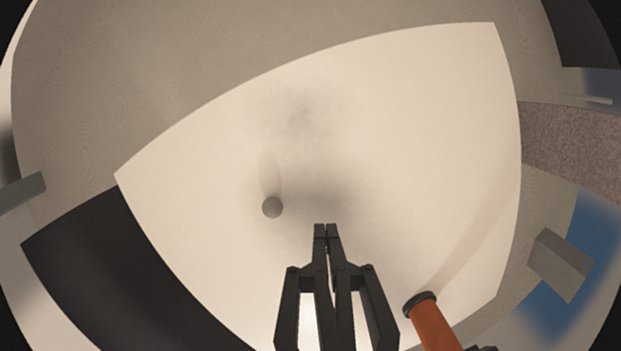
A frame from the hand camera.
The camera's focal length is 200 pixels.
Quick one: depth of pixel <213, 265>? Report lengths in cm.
31.9

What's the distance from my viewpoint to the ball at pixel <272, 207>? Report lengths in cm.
25.9

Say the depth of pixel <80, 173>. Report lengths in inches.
35.9

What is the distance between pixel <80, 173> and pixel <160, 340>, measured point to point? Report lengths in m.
1.656

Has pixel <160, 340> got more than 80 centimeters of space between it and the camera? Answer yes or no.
no

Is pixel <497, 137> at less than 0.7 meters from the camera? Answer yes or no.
yes

